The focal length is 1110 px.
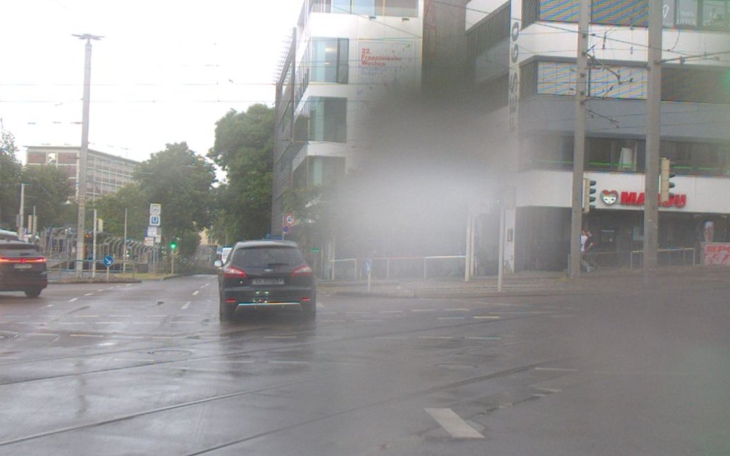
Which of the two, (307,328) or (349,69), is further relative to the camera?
(349,69)

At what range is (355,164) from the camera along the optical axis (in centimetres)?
6100

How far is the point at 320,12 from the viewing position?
60899 mm

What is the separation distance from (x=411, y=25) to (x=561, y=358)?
159ft

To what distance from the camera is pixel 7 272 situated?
94.1 ft

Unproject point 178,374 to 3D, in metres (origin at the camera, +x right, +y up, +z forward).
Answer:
(-2.15, -1.60, 12.72)

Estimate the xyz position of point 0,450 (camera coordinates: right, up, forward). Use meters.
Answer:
(-2.69, -1.56, 8.07)

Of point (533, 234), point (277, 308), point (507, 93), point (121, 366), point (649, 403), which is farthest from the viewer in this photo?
point (533, 234)

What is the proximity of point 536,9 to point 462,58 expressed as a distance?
13542mm

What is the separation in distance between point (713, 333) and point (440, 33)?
152ft

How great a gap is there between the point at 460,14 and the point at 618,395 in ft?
174

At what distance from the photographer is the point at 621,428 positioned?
31.4 feet

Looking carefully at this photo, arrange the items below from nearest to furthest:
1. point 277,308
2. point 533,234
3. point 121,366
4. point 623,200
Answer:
point 121,366 < point 277,308 < point 623,200 < point 533,234

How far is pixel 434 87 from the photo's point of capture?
6276cm

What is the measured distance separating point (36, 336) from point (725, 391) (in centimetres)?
1030

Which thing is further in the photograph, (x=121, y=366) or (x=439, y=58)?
(x=439, y=58)

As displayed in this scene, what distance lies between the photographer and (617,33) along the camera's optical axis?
49940 mm

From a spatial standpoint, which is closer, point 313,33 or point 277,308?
point 277,308

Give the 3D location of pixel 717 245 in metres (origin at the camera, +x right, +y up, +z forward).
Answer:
(14.80, -0.70, 47.47)

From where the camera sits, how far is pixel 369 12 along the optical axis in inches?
2412

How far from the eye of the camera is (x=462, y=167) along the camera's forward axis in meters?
55.9

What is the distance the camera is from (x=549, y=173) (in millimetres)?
49286

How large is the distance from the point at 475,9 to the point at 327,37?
26.7 ft
